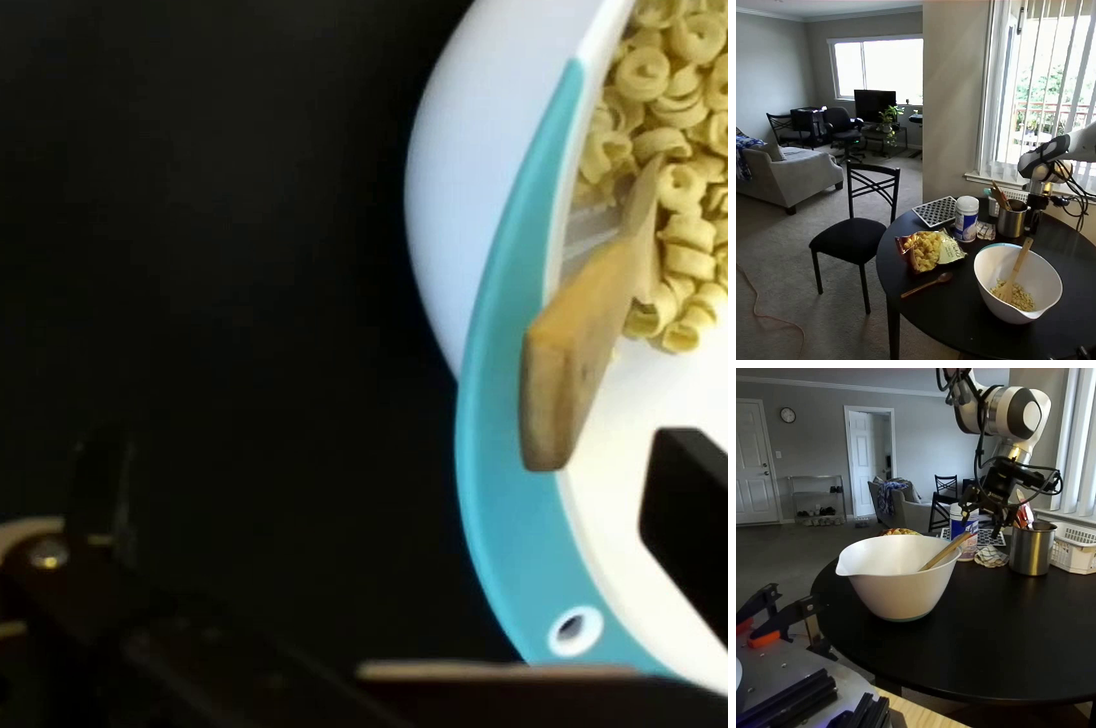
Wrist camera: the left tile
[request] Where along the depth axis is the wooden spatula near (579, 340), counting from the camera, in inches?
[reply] 6.9 inches.
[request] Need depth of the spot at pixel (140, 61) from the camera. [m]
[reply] 0.307 metres.
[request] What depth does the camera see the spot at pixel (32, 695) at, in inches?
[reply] 4.4 inches.
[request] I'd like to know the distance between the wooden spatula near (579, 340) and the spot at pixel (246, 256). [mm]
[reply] 189 millimetres.
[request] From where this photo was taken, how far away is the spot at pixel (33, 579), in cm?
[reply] 10.6 centimetres.
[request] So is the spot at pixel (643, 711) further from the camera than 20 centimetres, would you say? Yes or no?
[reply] No.
